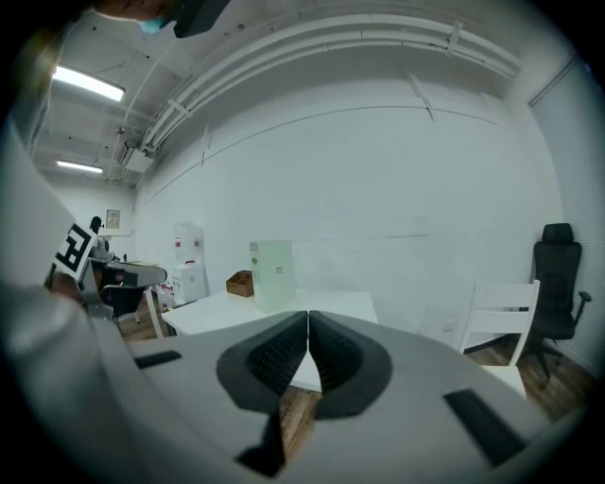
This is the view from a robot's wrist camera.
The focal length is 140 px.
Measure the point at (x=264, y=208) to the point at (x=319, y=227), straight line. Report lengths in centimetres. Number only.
50.6
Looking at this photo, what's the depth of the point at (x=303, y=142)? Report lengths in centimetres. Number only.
105.4
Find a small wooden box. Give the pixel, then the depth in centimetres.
(x=240, y=283), 82.3 centimetres
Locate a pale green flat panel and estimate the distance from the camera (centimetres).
(x=273, y=274), 63.9 centimetres
